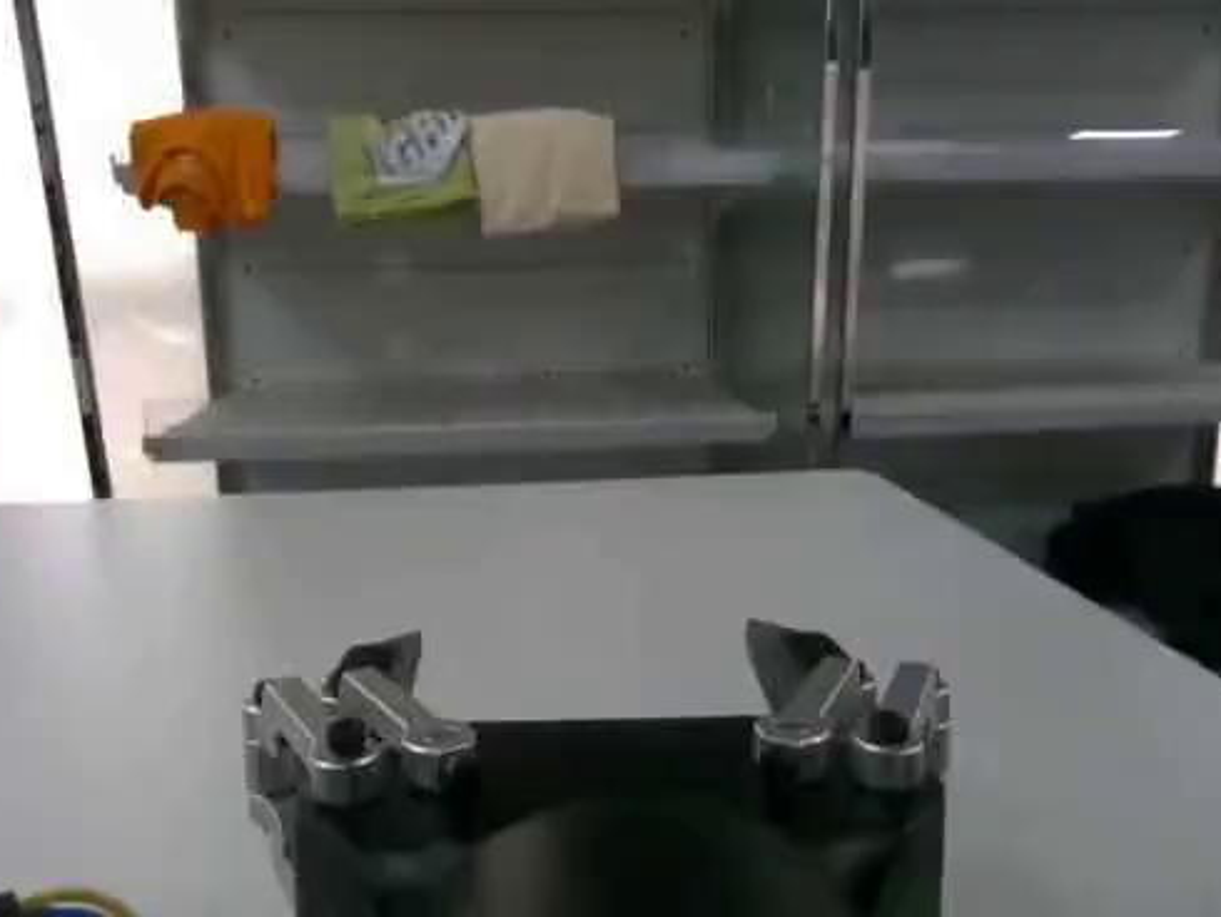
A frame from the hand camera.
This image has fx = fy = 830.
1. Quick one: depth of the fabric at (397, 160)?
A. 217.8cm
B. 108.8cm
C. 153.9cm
B.
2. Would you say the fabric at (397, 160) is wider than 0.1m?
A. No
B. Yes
B.
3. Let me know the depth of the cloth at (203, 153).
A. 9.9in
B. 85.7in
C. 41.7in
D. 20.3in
C.
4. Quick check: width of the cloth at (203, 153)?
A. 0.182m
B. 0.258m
A.
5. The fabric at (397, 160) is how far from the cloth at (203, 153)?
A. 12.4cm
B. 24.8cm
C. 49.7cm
B.
